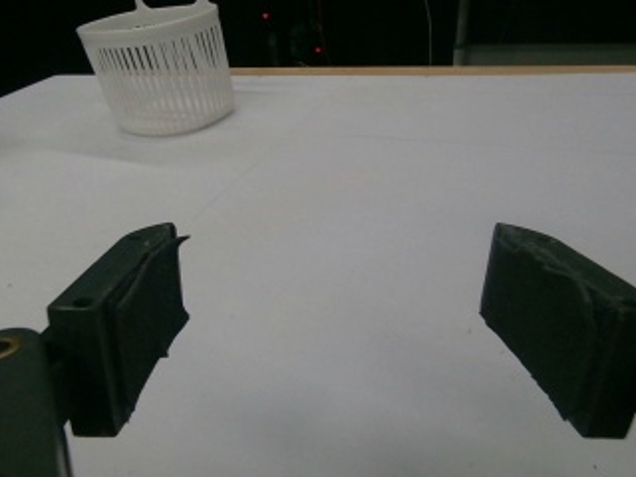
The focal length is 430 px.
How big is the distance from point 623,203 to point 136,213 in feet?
0.958

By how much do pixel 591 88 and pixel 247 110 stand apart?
0.997 feet

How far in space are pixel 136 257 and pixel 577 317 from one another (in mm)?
78

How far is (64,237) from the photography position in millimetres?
273

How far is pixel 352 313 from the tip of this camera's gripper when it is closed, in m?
0.088

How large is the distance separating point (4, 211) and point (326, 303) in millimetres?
268

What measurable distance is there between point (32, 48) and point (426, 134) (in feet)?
4.151

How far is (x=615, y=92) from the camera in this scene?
361mm

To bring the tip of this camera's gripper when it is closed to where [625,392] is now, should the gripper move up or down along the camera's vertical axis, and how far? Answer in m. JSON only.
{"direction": "down", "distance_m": 0.018}

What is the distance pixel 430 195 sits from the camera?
264 millimetres

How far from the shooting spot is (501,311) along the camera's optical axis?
9.4 cm

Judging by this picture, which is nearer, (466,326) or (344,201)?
(466,326)

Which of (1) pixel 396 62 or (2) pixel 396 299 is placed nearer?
(2) pixel 396 299

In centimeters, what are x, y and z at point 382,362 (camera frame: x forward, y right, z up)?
(17.3, 2.6, -5.0)

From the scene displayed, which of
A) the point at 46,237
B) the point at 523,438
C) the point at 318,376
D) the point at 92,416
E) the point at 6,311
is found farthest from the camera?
the point at 46,237

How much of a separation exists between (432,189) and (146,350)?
222 millimetres

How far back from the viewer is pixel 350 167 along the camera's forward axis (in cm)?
30.4

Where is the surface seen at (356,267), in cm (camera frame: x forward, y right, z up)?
(21.9, 1.9, -1.5)

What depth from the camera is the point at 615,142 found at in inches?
11.58

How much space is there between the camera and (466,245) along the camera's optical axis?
22.6cm

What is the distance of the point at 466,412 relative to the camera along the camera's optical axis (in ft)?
0.504

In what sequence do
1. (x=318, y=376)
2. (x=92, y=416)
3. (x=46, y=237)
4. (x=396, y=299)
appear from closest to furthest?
(x=92, y=416) < (x=318, y=376) < (x=396, y=299) < (x=46, y=237)

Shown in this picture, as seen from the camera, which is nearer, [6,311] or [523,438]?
[523,438]

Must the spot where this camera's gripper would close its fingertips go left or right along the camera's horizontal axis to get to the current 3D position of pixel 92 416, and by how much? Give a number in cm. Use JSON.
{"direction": "left", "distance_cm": 4.1}

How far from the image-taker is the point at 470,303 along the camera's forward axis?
19.4 centimetres

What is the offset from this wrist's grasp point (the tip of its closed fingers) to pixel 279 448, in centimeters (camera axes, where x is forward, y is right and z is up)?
(3.6, -1.7, -6.6)

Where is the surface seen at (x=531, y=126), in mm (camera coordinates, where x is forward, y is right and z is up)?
(326, 158, 83)
